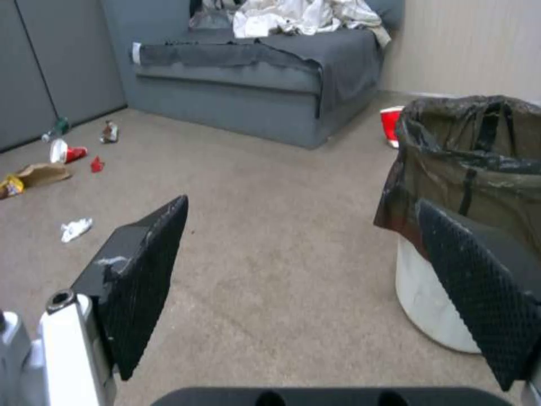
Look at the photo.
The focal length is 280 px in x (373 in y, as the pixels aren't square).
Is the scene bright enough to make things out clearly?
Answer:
Yes, the room is evenly lit and most things are easy to see, though the image is a little soft.
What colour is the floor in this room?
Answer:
The floor is a beige, slightly greyish tan.
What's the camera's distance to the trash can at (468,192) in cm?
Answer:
34.1 cm
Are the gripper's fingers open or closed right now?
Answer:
The gripper is open, with its two fingers spread wide apart.
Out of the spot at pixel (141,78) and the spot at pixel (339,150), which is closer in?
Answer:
The spot at pixel (339,150)
